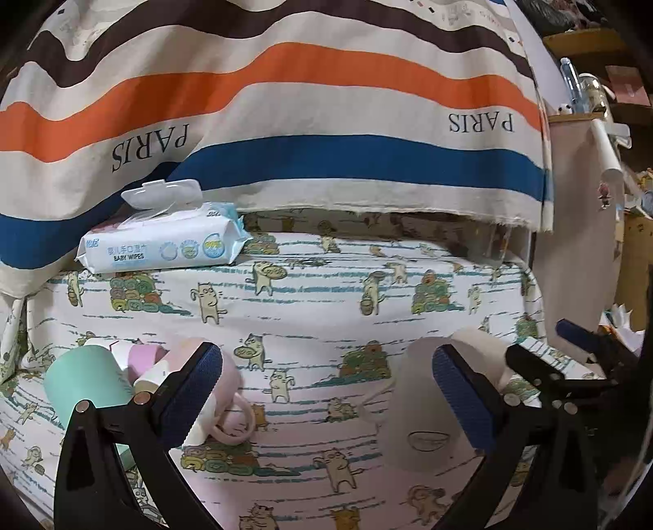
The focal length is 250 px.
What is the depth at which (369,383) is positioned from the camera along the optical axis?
1.012 feet

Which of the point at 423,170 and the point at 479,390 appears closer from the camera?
the point at 479,390

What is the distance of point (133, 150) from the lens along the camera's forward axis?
0.208 meters

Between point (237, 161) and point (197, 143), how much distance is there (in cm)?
7.2

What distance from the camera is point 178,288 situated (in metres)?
0.250

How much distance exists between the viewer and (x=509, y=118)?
0.255 meters

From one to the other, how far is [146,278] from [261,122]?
0.775ft

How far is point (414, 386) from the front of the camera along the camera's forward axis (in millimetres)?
165

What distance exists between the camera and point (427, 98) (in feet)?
0.979

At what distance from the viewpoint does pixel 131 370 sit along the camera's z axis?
0.196 m

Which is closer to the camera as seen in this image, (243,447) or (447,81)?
(243,447)

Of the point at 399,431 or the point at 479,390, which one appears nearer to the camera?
the point at 479,390

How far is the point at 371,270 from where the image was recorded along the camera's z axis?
310 mm

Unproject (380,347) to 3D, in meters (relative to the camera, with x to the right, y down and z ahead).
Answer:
(0.078, 0.105, 0.331)

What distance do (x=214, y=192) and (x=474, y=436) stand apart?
1.174 ft

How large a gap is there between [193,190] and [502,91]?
492mm

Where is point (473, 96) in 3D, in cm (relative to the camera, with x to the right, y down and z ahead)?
(25.2, -30.0, 29.1)

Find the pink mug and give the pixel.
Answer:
(212,403)
